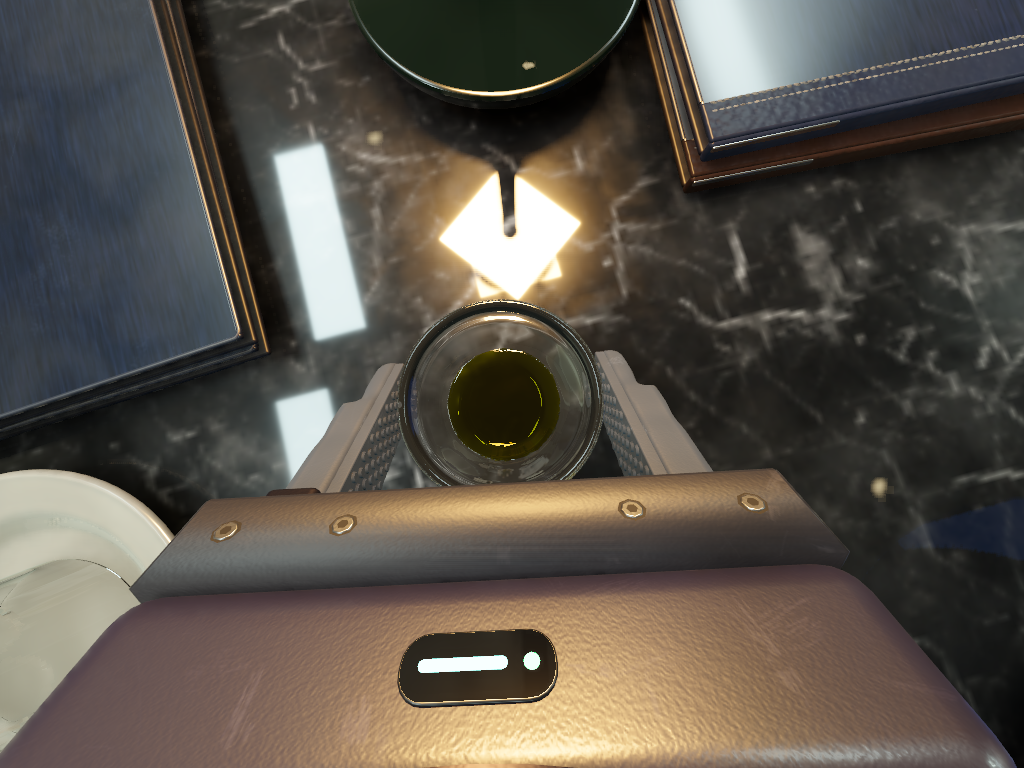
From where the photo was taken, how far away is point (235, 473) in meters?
0.182

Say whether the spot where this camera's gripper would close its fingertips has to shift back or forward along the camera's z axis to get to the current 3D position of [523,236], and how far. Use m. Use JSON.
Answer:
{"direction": "forward", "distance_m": 0.027}

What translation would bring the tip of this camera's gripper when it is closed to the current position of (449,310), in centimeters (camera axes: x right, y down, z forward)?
(-2.5, -3.2, 2.4)

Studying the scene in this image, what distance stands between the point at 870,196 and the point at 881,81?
0.151 feet

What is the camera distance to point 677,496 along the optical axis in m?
0.072

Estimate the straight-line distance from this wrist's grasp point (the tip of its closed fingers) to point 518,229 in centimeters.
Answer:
7.7

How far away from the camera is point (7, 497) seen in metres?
0.166

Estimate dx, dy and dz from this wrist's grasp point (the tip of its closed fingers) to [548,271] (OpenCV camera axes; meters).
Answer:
(0.022, -0.051, 0.025)

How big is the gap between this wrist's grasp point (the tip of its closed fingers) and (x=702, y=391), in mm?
92

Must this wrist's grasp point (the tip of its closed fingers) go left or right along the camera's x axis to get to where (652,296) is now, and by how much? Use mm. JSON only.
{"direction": "right", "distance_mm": 70}

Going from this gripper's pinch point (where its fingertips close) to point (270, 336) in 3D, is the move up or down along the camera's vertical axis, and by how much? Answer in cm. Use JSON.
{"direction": "up", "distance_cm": 2.0}

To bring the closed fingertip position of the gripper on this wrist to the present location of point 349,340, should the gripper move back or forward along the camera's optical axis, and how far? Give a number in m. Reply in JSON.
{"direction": "forward", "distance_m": 0.023}

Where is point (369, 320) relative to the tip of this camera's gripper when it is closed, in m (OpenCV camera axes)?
(-0.062, -0.028, 0.024)

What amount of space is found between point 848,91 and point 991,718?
0.266 meters

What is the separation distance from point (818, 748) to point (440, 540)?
5.1 cm

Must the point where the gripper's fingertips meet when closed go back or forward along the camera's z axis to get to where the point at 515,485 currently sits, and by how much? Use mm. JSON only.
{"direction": "back", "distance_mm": 87}

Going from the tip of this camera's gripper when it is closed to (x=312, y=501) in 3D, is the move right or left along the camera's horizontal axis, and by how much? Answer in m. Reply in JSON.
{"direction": "left", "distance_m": 0.033}

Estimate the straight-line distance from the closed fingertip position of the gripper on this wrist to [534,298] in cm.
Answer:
4.7

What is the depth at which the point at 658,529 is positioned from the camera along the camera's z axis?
65 millimetres

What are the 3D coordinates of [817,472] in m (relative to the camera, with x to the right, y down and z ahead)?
(0.135, 0.039, 0.177)
